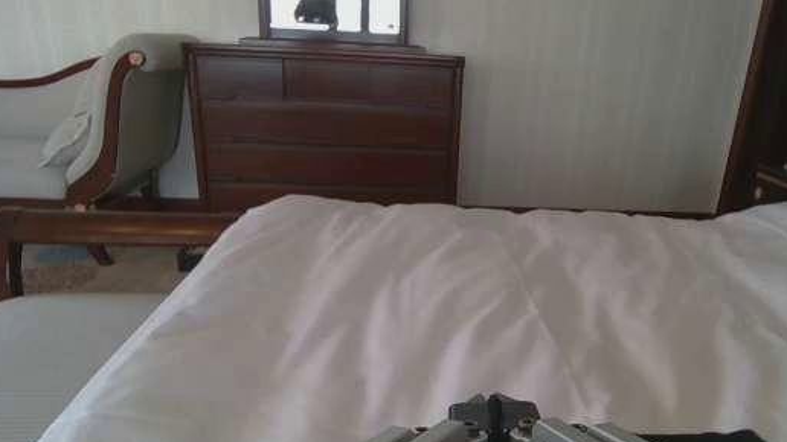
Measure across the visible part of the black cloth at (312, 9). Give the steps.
True span ≈ 17.7 cm
Edges: (297, 7), (334, 13)
Span in the image = √((334 − 297)² + (13 − 7)²) = 37 px
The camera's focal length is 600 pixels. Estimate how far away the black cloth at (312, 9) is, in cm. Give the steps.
Distance = focal length × true span ÷ span in the image = 600 × 17.7 ÷ 37 = 287.0 cm
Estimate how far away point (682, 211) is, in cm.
345.2
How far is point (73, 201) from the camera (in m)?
2.365
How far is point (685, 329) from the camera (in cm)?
77.6
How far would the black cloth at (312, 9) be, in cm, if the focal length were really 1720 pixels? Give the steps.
Distance = focal length × true span ÷ span in the image = 1720 × 17.7 ÷ 37 = 822.8 cm
